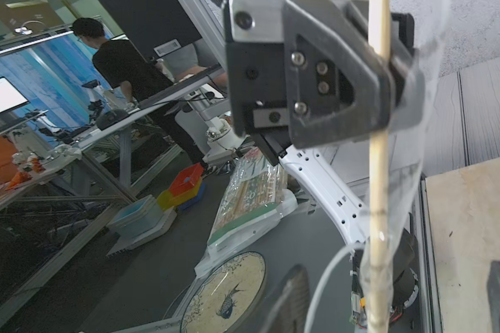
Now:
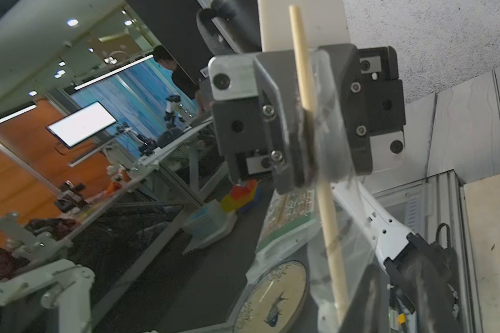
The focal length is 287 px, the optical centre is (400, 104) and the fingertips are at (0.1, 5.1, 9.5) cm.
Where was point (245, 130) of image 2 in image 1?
[260, 79]
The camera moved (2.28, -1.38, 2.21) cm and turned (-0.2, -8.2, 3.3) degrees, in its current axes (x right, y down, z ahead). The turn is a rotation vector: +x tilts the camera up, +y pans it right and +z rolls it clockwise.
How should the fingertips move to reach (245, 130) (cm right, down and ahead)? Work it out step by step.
In image 1: (260, 79)
Lens distortion: small
Without the rotation = (260, 79) rotated by (0.2, 8.2, -3.3) degrees = (307, 86)
Disparity in x = 307 - 245 = 62 px
Pixels from centre = 307 - 400 = -93 px
Depth = (focal length × move right - pixels from centre × move ahead) / disparity = (287 × 2.28 - (-93) × 2.21) / 62 = (654.36 - (-205.53)) / 62 = 859.89 / 62 = 13.9 cm
Right of the camera = (x - centre x) × depth / focal length = (245 - 400) × 13.9 / 287 = -7.5 cm
Down from the camera = (y - centre y) × depth / focal length = (130 - 104) × 13.9 / 287 = 1.3 cm
From the fingertips = (right, down, depth) - fingertips = (-7.5, 1.3, 13.9) - (0.1, 5.1, 9.5) = (-7.6, -3.8, 4.4) cm
Between the fingers? no
